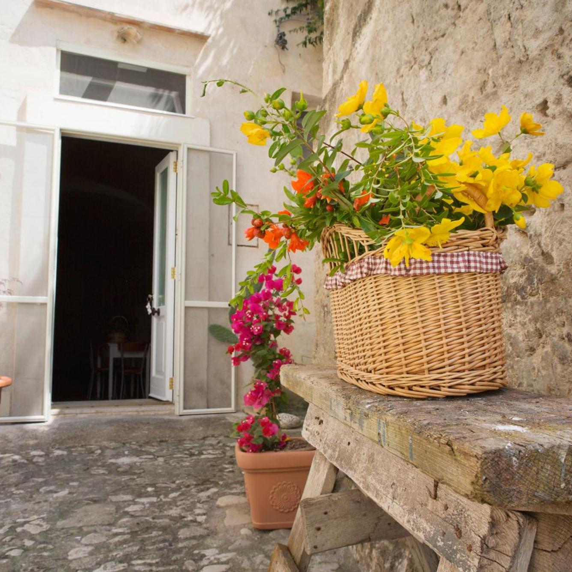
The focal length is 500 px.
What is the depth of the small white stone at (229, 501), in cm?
243.9
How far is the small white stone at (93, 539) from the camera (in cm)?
202.1
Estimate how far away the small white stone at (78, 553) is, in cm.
190.9
